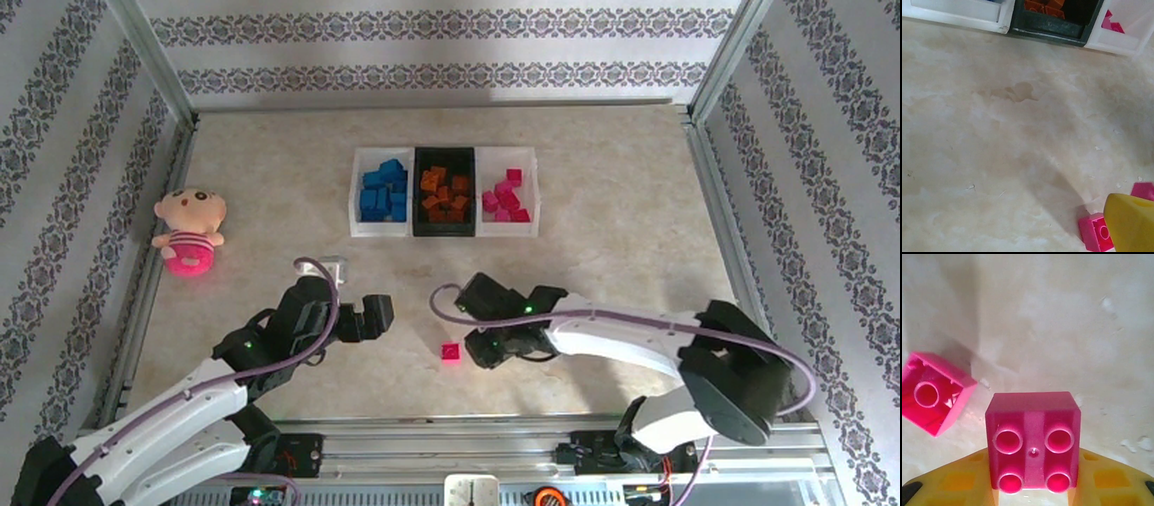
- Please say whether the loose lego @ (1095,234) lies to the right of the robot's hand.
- yes
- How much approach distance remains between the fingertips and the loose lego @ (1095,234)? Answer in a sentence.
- The loose lego @ (1095,234) lies ahead of the gripper tips, along the gripper axis, by 7.2 cm.
